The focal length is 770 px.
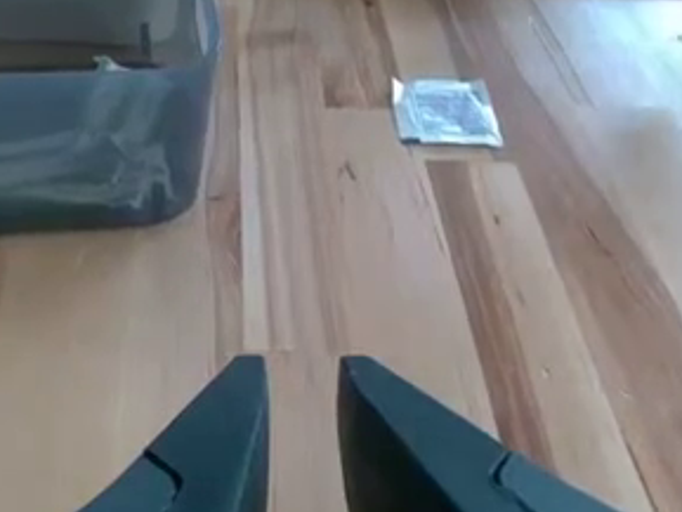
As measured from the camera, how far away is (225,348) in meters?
0.278

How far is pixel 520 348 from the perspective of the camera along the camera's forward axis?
0.299 meters

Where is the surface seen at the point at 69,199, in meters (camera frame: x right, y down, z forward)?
(-0.109, -0.023, 0.296)

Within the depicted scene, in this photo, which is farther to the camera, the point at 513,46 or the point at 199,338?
the point at 513,46

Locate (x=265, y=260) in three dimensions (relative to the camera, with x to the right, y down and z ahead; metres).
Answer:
(-0.032, 0.002, 0.311)

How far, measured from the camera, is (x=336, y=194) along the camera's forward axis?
34.4 centimetres

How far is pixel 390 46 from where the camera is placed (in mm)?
435

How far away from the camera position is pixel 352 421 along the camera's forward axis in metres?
0.095

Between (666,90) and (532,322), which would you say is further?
(666,90)

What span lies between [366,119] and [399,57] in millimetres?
62

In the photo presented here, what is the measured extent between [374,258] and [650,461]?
0.123 metres

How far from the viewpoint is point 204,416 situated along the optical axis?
0.269ft

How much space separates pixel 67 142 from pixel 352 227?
0.406ft

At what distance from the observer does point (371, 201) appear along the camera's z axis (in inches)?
13.57

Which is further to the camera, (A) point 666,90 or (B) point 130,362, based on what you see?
(A) point 666,90

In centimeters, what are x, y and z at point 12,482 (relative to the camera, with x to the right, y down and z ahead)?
(-10.4, 7.2, 23.0)

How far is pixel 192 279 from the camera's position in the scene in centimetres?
29.8

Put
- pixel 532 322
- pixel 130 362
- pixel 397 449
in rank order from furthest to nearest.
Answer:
1. pixel 532 322
2. pixel 130 362
3. pixel 397 449

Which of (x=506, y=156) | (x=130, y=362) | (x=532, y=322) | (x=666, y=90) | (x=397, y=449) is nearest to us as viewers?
(x=397, y=449)

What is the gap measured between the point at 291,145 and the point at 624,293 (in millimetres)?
157

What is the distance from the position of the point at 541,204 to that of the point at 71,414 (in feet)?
0.734

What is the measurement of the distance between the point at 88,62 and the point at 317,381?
21.6 cm

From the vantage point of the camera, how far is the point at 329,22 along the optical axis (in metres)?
0.446
